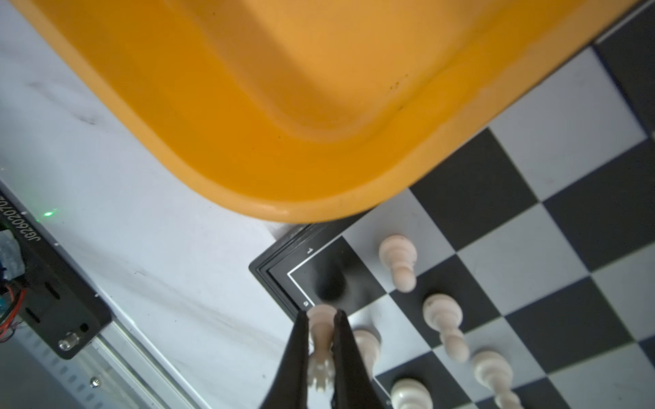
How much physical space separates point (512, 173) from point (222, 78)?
12.8 cm

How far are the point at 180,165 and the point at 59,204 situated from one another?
0.181 m

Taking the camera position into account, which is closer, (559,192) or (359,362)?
(359,362)

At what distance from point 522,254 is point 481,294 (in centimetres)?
2.3

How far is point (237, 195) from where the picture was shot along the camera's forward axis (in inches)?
2.42

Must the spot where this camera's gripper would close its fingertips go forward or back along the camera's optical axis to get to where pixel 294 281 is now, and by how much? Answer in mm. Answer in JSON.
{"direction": "forward", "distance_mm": 25}

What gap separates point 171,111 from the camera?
7.0cm

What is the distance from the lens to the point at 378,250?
10.6 cm

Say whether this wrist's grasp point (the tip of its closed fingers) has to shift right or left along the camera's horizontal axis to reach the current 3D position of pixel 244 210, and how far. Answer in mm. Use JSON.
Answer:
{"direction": "left", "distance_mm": 19}

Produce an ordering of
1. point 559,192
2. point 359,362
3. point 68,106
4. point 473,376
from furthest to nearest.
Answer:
point 68,106 → point 473,376 → point 559,192 → point 359,362

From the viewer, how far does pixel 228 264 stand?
0.149 meters

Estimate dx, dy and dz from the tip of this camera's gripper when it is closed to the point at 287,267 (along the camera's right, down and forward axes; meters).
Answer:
(-0.015, -0.015, 0.023)

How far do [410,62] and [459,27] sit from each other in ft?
0.066

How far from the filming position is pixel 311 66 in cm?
10.6

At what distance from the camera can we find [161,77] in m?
0.077

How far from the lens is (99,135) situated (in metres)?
0.144

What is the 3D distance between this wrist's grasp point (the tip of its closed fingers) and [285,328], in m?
0.072

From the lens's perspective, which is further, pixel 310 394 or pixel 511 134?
pixel 310 394

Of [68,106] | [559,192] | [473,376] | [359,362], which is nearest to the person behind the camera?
[359,362]

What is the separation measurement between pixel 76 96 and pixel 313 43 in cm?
15.2

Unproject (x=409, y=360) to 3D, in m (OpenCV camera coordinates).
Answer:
(0.047, 0.080, 0.117)

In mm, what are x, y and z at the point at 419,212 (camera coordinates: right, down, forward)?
(43, 8, 98)

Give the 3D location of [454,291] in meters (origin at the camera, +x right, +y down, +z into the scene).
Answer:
(0.062, 0.042, 0.104)

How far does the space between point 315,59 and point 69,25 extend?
80mm

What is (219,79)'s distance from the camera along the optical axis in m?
0.104

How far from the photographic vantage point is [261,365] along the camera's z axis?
166 millimetres

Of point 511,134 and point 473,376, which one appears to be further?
point 473,376
